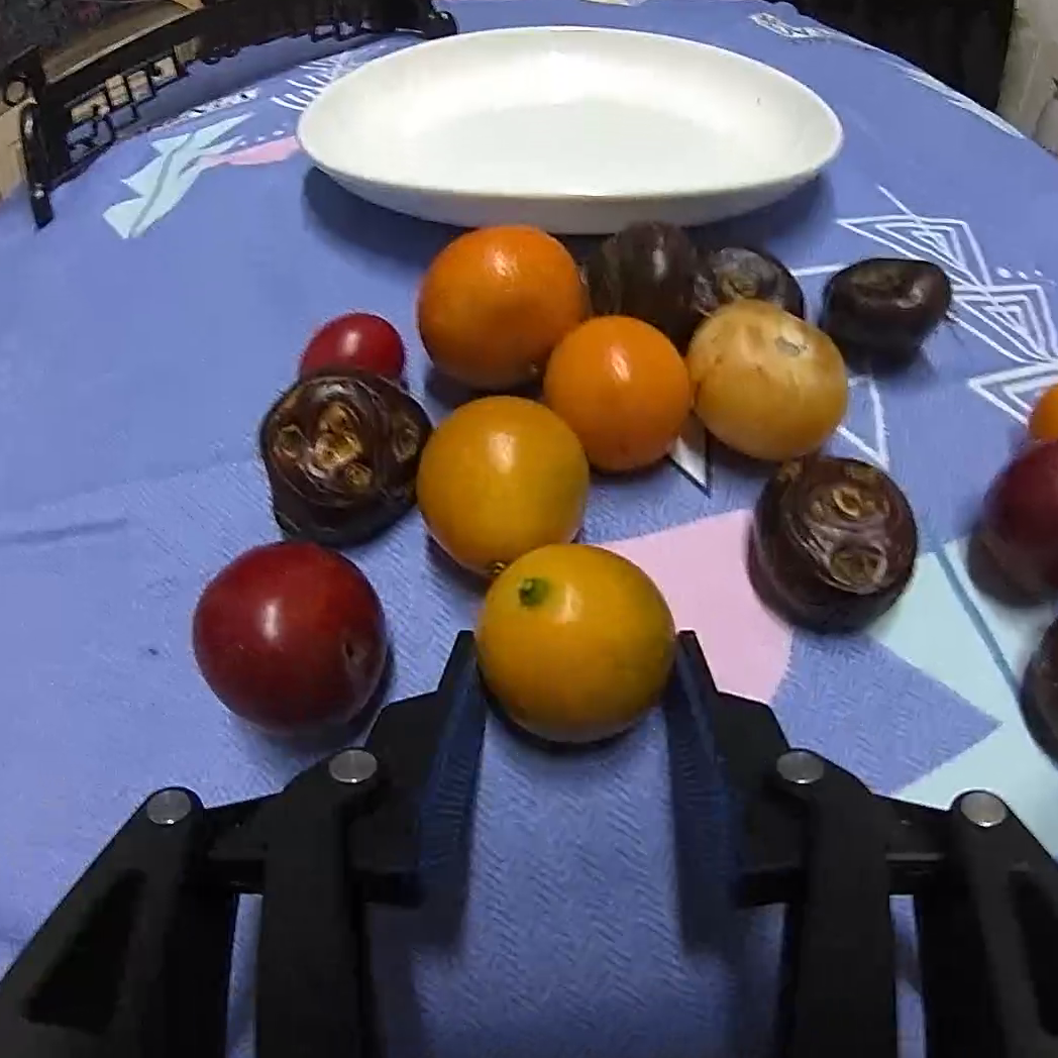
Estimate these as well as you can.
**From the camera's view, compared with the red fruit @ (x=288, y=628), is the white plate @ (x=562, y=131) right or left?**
right

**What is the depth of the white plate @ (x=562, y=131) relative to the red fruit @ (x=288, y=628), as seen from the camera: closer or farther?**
farther

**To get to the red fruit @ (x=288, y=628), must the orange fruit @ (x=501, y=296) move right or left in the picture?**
left

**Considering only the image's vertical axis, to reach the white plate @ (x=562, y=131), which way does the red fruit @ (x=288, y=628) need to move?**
up

